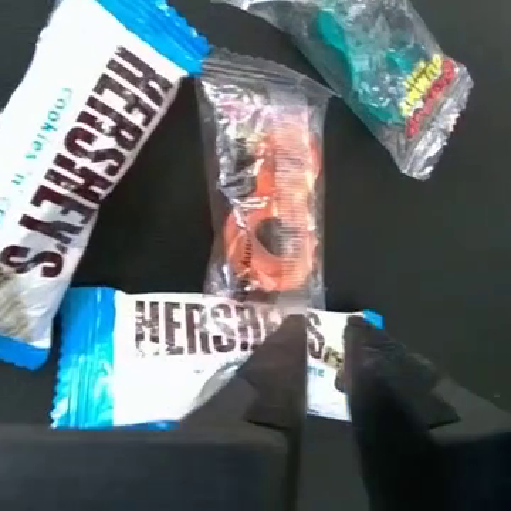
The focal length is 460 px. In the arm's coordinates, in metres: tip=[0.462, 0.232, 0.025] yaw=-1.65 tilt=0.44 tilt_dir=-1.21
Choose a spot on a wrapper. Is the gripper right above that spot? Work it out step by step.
Wrapper: at (234, 334)
Where the gripper would land: (280, 307)
Gap right in the image ≈ -0.018 m
Gap up in the image ≈ -0.001 m
Image right, in the arm's axes = (cos(yaw), sin(yaw)) = (cos(-1.65), sin(-1.65)) = (-0.079, -0.997)
Image up, in the arm's axes = (-sin(yaw), cos(yaw)) = (0.997, -0.079)
Move = gap right · image right + gap up · image up = -0.018 · (-0.079, -0.997) + (-0.001) · (0.997, -0.079) = (0.000, 0.018) m
Target = tip + move = (0.462, 0.232) + (0.000, 0.018) = (0.462, 0.250) m
Distance to move = √(0.000² + 0.018²) = 0.018 m
Lined up (within 0.02 m)? 0.018 < 0.02, so yes
